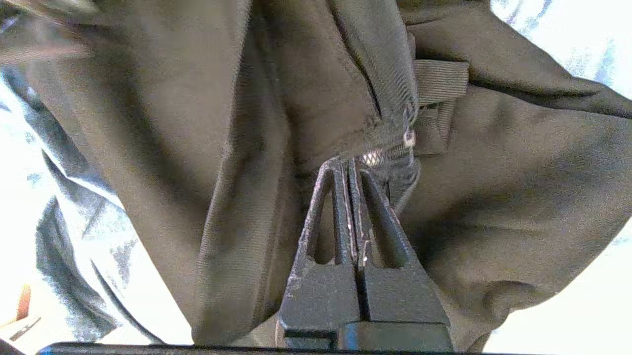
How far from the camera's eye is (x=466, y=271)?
205 millimetres

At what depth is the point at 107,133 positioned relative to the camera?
0.22 metres

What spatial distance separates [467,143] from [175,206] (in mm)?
213

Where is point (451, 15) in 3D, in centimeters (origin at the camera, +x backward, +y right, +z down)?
(-20.5, 8.7, -10.7)

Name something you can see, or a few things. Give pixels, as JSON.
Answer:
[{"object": "zipper", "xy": [395, 148]}]

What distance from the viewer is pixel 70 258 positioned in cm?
41.1

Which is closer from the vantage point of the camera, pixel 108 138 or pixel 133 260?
pixel 108 138

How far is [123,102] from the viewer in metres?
0.22

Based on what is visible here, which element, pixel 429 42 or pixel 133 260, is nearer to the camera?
pixel 429 42

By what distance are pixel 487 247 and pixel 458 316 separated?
0.05 m

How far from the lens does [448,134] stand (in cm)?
22.6

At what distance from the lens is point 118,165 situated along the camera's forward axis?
0.730 ft

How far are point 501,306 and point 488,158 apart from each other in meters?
0.10

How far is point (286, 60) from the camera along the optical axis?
0.623 feet

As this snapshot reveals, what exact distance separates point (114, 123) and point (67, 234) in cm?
25.5

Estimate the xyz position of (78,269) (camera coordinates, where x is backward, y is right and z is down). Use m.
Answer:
(-0.399, -0.303, 0.115)

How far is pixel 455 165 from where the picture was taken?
225 mm
